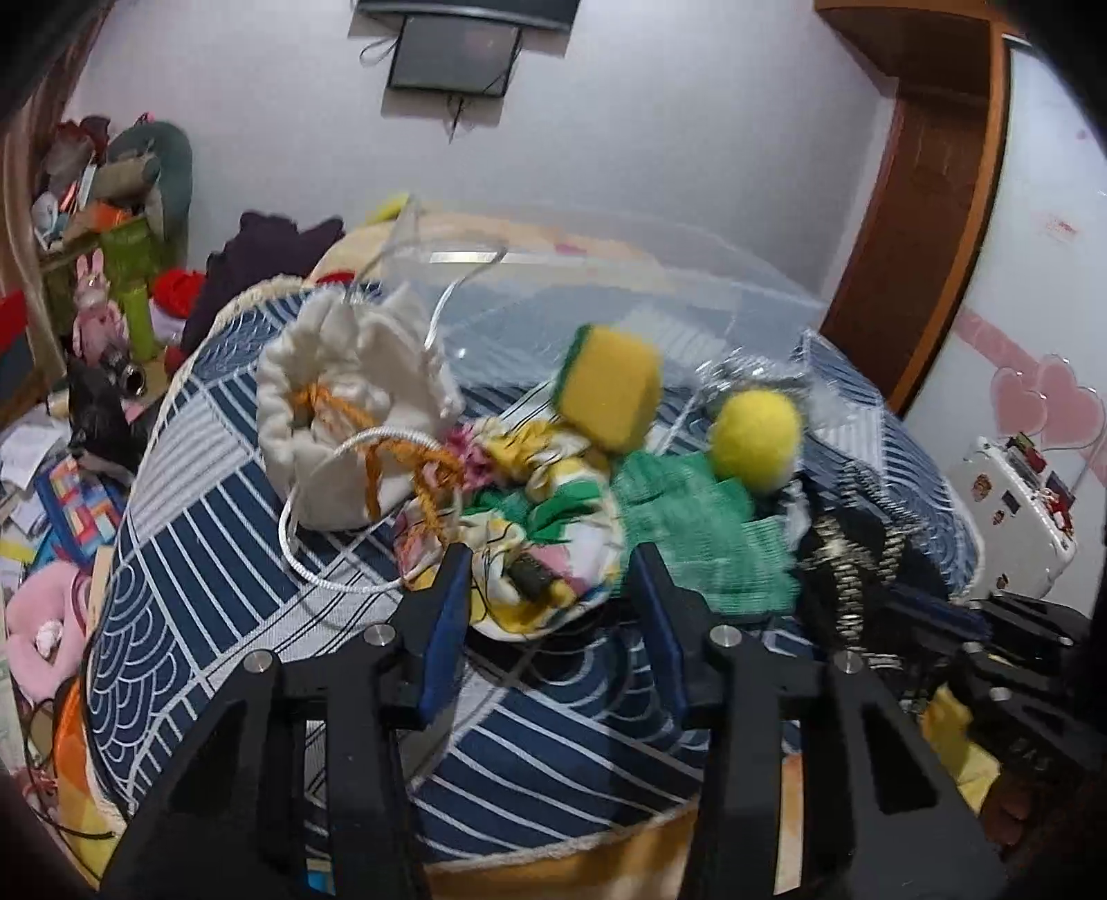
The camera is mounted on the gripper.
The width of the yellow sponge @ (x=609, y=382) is 4cm.
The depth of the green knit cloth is 14cm.
